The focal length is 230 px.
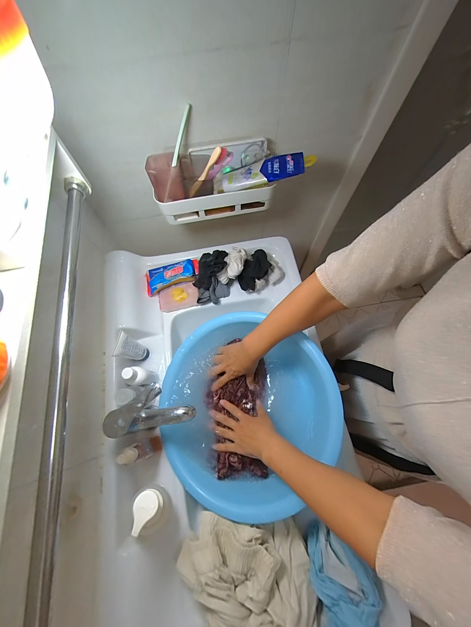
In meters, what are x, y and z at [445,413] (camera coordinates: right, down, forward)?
(0.198, 0.095, 0.219)

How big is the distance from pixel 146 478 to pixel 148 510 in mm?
179

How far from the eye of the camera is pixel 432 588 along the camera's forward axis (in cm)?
19.6

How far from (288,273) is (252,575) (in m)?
0.606

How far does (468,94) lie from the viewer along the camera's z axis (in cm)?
62.8

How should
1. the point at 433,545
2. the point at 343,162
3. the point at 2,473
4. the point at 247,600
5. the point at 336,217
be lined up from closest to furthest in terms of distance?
the point at 2,473 → the point at 433,545 → the point at 247,600 → the point at 343,162 → the point at 336,217

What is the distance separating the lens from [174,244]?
28.58 inches

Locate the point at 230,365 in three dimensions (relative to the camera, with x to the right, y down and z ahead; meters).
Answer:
(-0.012, 0.117, 0.522)

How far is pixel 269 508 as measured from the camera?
0.400 m

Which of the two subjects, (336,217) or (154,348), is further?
(336,217)

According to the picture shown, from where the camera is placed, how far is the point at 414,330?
0.841 ft

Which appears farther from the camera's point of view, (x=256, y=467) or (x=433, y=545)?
(x=256, y=467)

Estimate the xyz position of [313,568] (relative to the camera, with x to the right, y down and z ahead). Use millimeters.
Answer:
(134, 443, 402)

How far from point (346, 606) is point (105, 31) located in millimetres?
937

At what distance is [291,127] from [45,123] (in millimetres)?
446

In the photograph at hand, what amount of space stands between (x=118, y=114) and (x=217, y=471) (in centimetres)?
69.1

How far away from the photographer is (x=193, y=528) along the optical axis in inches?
18.65

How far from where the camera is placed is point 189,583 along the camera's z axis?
38.7 centimetres

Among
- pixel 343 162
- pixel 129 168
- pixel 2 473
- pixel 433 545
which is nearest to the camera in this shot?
pixel 2 473

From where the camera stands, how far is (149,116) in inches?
16.38

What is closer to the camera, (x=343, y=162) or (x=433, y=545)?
(x=433, y=545)

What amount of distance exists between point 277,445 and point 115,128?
2.095 feet

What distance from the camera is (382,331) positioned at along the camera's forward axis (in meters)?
0.466
